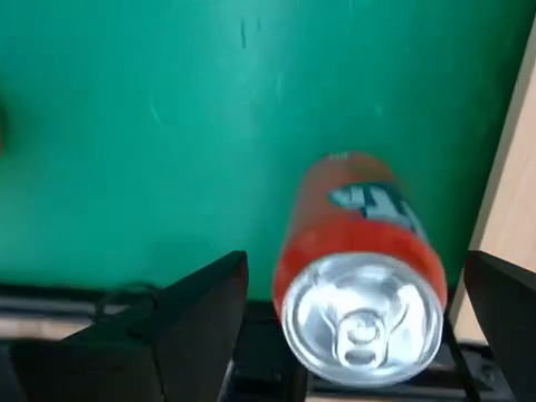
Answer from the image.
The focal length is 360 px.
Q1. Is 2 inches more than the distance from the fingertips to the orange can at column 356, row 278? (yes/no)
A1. Yes

